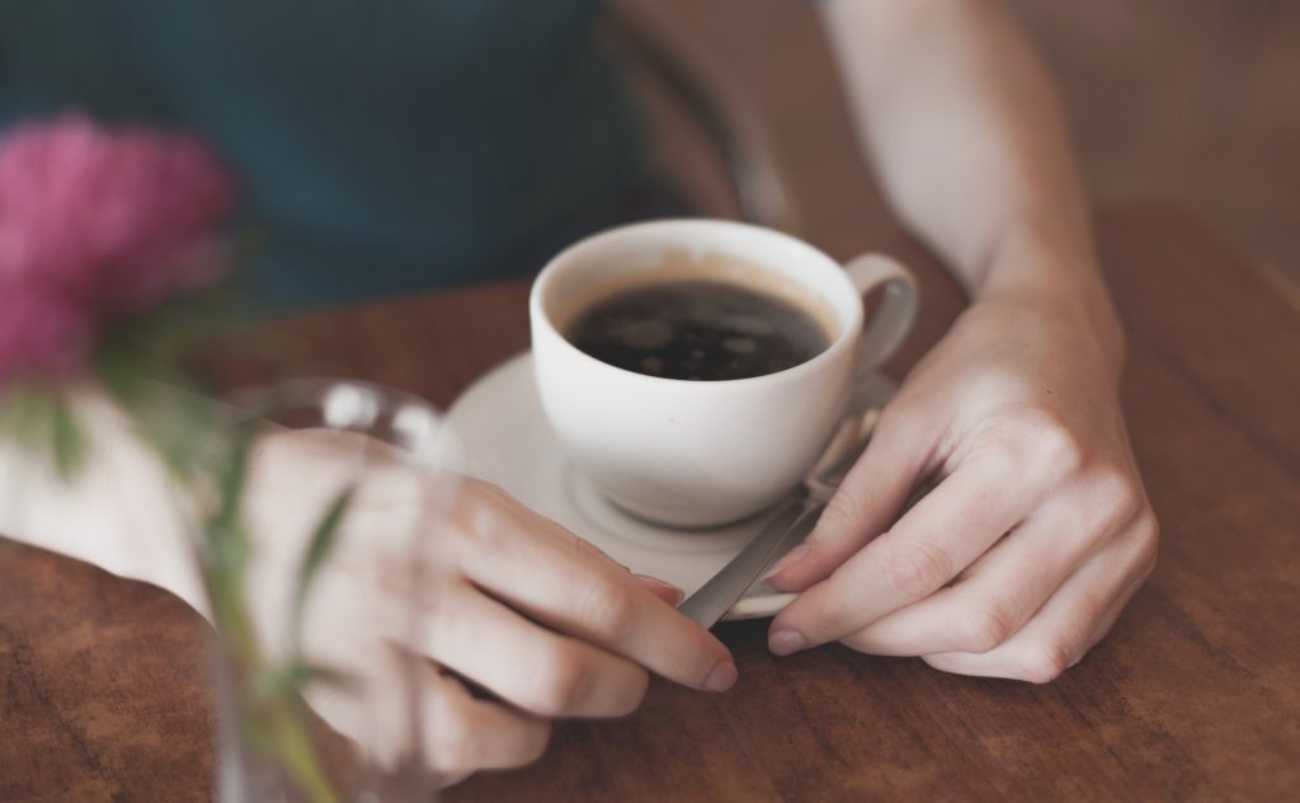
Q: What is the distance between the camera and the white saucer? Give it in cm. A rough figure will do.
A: 61cm.
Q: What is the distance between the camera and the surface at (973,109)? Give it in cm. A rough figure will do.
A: 79cm.
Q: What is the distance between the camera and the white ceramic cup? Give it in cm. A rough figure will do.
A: 56cm.
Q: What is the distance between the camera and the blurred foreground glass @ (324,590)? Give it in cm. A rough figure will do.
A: 43cm.
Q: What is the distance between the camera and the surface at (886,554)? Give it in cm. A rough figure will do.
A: 56cm.
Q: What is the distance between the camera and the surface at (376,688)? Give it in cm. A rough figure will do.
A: 45cm.
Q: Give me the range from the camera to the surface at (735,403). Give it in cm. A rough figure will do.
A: 56cm.
